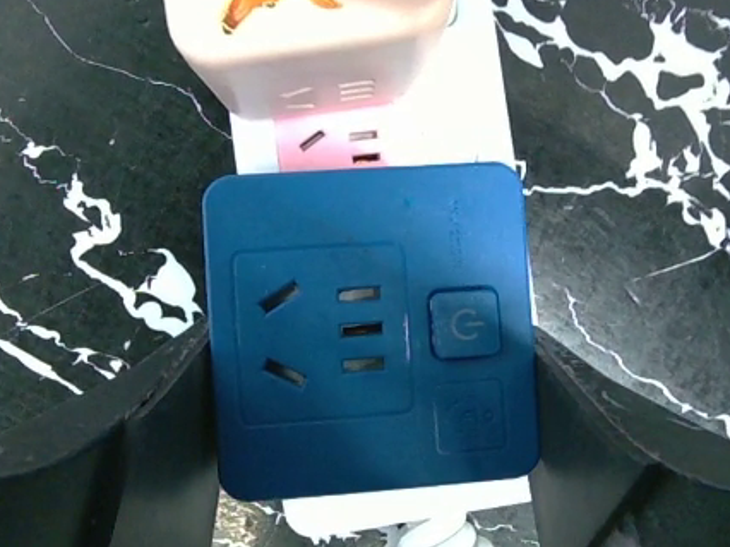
> distance camera point column 448, row 9
Use inches.
It's about 5 inches away.
> Find the distance between point column 271, row 59 and the camera. Use inches.
5 inches, roughly.
> At what distance from the camera does point column 257, row 542 appear in inches?
About 8 inches.
> Is point column 134, row 407 nearer than 2 inches to the camera or not? (yes/no)
No.
